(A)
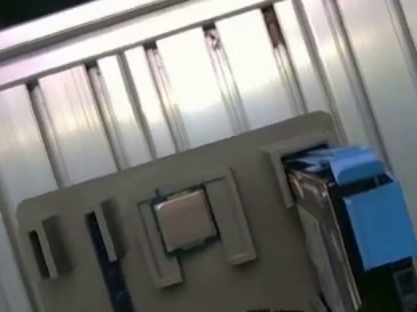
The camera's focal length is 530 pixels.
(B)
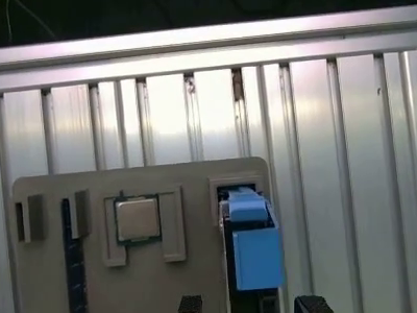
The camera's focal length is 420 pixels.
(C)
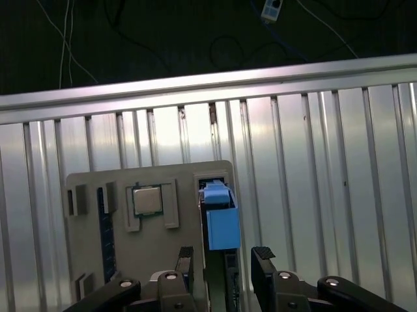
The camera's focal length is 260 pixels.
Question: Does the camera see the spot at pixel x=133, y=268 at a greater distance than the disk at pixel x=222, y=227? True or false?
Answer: True

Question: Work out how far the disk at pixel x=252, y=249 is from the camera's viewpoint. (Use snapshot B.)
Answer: 183 mm or so.

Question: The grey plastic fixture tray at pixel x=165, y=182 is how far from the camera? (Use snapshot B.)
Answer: Somewhere near 335 mm.

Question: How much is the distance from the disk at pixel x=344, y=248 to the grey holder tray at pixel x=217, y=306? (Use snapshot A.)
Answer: roughly 166 mm

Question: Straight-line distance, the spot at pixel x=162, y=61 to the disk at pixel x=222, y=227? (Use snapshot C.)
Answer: Estimated: 1137 mm.

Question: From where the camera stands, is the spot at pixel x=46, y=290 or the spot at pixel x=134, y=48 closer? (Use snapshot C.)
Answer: The spot at pixel x=46, y=290, it seems.

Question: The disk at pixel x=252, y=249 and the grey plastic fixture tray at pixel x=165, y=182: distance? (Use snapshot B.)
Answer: About 163 mm, straight-line.

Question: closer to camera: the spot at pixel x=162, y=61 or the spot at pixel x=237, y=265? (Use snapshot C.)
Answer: The spot at pixel x=237, y=265 is in front.

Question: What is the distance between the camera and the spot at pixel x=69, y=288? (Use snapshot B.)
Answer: I'd say 312 mm.

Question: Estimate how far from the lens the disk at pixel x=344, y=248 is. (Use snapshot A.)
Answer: Estimated at 187 mm.

